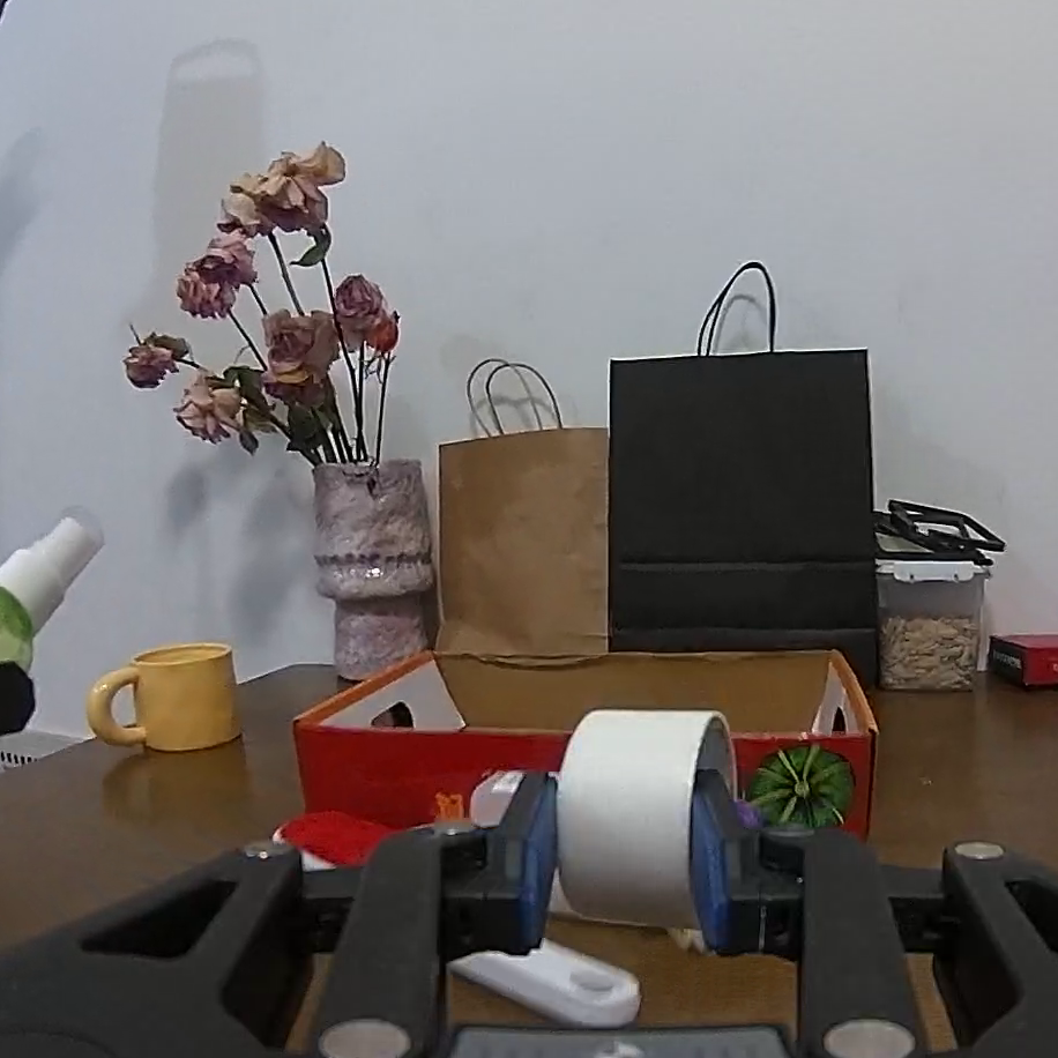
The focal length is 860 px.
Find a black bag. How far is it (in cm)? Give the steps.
Position in the image: (737, 519)
Opposite edges: (609, 487), (872, 482)
Span in pixels = sqrt((872 - 609)^2 + (487 - 482)^2) = 263 px
True span ≈ 25.0 cm
Depth = focal length * true span / span in pixels = 860 * 25.0 / 263 = 81.7 cm
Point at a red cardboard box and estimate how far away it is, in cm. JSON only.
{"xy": [403, 747], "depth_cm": 46.1}
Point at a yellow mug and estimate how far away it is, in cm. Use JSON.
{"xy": [179, 685], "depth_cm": 64.0}
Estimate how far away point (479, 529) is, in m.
0.919
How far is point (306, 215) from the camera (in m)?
0.675
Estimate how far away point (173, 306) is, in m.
1.050
